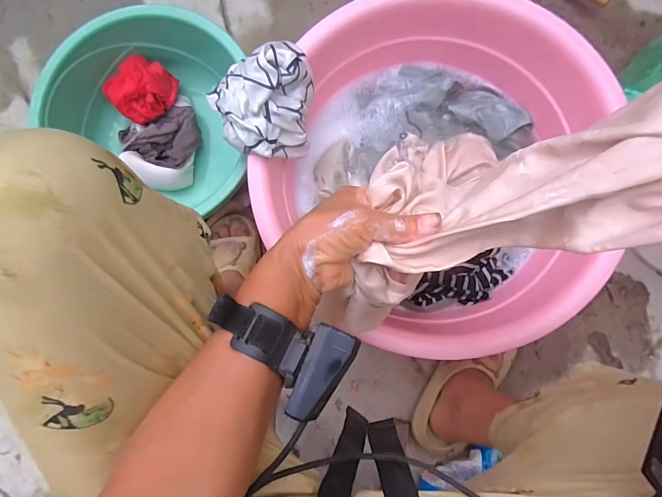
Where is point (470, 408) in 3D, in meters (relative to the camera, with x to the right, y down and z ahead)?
(0.194, 0.224, 0.566)

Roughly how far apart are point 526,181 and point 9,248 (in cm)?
31.3

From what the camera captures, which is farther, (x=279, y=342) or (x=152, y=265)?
(x=279, y=342)

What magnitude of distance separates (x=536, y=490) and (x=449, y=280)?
1.006 feet

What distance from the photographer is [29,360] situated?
0.697 ft

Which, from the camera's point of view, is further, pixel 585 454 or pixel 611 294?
pixel 611 294

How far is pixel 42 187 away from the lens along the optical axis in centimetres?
20.0

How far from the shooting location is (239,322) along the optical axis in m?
0.279

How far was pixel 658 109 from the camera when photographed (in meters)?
0.223

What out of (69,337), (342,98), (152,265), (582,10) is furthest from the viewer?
(582,10)

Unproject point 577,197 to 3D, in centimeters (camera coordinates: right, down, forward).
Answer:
(14.3, -2.9, 23.9)

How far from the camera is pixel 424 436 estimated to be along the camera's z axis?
62.2 centimetres

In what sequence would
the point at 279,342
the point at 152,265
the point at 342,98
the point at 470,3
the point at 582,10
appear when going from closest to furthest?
the point at 152,265 < the point at 279,342 < the point at 470,3 < the point at 342,98 < the point at 582,10

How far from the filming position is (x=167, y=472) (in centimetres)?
23.3

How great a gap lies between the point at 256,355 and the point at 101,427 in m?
0.105

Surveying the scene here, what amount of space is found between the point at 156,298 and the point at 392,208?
18.6 centimetres

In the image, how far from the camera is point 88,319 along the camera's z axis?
0.222m

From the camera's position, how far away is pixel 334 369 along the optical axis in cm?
28.7

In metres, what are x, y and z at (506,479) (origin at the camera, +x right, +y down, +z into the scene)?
(0.151, 0.199, 0.351)

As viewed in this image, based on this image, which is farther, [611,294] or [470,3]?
[611,294]

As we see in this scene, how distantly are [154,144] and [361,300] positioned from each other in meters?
0.513

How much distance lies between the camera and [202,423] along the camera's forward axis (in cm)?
24.7

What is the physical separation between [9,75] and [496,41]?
87.0 cm
